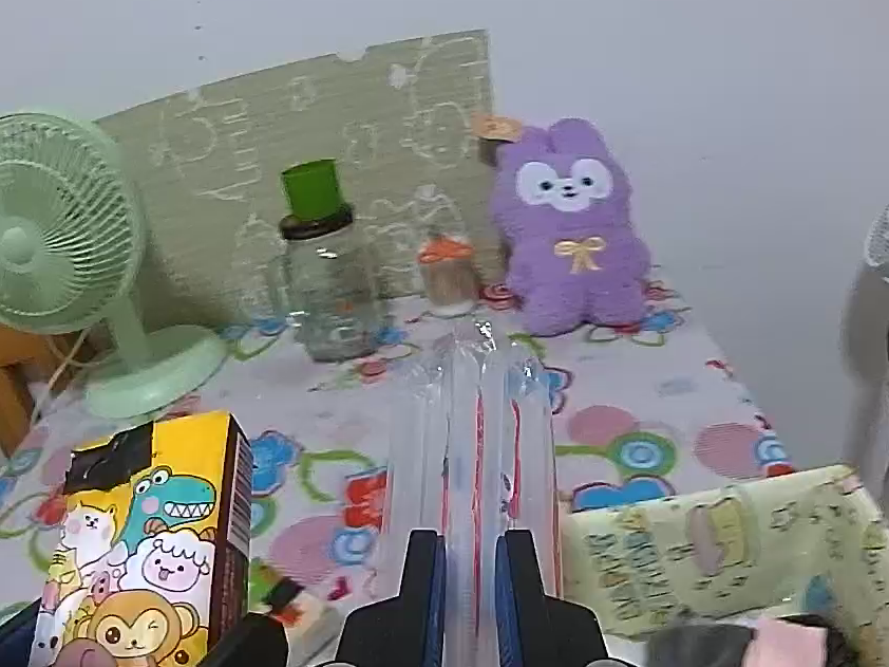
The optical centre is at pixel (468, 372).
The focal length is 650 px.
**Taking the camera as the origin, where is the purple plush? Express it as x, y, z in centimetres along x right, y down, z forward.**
10.4, -11.1, 58.6

